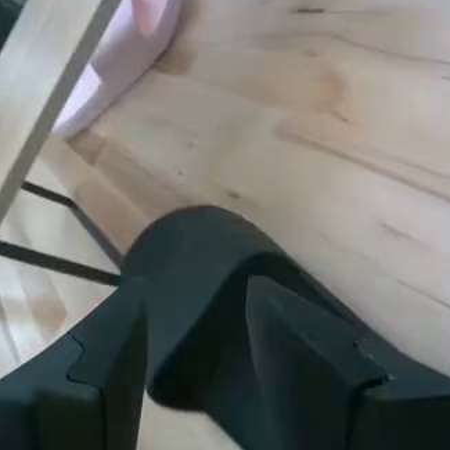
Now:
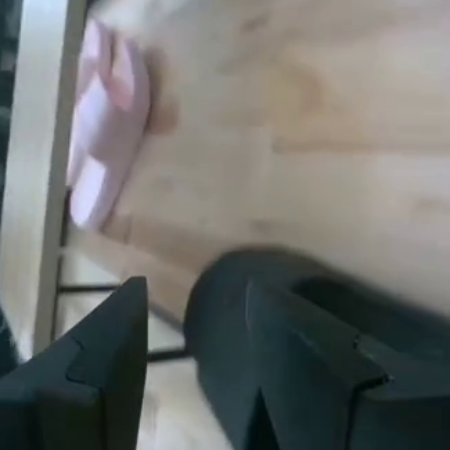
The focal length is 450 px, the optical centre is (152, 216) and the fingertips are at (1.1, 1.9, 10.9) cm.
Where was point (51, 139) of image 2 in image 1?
[78, 39]
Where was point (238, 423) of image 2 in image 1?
[157, 357]
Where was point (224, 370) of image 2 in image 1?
[161, 308]
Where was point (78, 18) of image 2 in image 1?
out of view
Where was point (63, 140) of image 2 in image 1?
[88, 45]
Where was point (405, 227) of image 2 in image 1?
[366, 242]
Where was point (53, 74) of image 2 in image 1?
out of view
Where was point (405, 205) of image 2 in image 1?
[374, 224]
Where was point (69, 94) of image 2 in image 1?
out of view
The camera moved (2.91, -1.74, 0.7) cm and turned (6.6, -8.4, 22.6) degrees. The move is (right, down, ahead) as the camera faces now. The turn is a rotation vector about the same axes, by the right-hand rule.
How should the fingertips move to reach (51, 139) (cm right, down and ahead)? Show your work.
Match in image 1: (78, 39)
Lens distortion: small
Corrected for the turn = (78, 39) rotated by (-6.6, 8.4, -22.6) degrees = (96, 125)
Parallax in x = 96 − 51 = 45 px
Pixels from centre = 96 − 152 = -56 px
Depth = (focal length × move right − pixels from centre × move ahead) ÷ parallax = (450 × 2.91 − (-56) × 0.7) ÷ 45 = (1309.5 − (-39.2)) ÷ 45 = 1348.7 ÷ 45 = 30.0 cm
Right of the camera = (x − centre x) × depth ÷ focal length = (51 − 152) × 30.0 ÷ 450 = -6.7 cm
Down from the camera = (y − centre y) × depth ÷ focal length = (139 − 216) × 30.0 ÷ 450 = -5.1 cm
Offset = (right, down, depth) − fingertips = (-6.7, -5.1, 30.0) − (1.1, 1.9, 10.9) = (-7.8, -7.0, 19.1) cm
Between the fingers? no
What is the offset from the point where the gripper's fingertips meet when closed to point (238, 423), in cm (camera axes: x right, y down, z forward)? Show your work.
Match in image 1: (157, 357)
Lens distortion: small
Corrected for the turn = (157, 357) rotated by (-6.6, 8.4, -22.6) degrees = (292, 392)
Parallax in x = 292 − 238 = 54 px
Pixels from centre = 292 − 152 = 140 px
Depth = (focal length × move right − pixels from centre × move ahead) ÷ parallax = (450 × 2.91 − 140 × 0.7) ÷ 54 = (1309.5 − 98) ÷ 54 = 1211.5 ÷ 54 = 22.4 cm
Right of the camera = (x − centre x) × depth ÷ focal length = (238 − 152) × 22.4 ÷ 450 = 4.3 cm
Down from the camera = (y − centre y) × depth ÷ focal length = (423 − 216) × 22.4 ÷ 450 = 10.3 cm
Offset = (right, down, depth) − fingertips = (4.3, 10.3, 22.4) − (1.1, 1.9, 10.9) = (3.2, 8.4, 11.5) cm
Between the fingers? no
